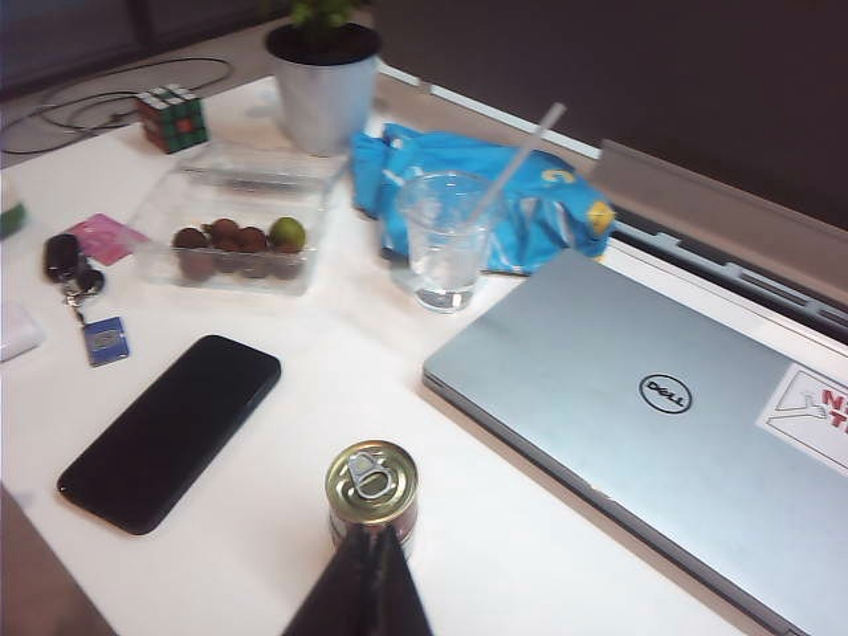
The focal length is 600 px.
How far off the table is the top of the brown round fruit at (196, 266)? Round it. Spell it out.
Five centimetres
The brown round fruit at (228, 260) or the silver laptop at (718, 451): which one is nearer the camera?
The silver laptop
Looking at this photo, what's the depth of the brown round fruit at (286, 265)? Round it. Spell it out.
Fifty-five centimetres
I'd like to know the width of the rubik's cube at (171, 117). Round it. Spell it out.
Seven centimetres
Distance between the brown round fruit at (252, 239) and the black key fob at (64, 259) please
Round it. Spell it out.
Seventeen centimetres
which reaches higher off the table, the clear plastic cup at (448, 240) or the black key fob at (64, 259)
The clear plastic cup
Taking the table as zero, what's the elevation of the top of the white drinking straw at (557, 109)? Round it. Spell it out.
Nineteen centimetres
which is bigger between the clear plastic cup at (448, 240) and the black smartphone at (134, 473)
The black smartphone
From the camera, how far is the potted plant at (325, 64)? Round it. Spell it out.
Sixty-six centimetres
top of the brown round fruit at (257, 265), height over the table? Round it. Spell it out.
Five centimetres
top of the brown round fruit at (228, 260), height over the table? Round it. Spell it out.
Five centimetres
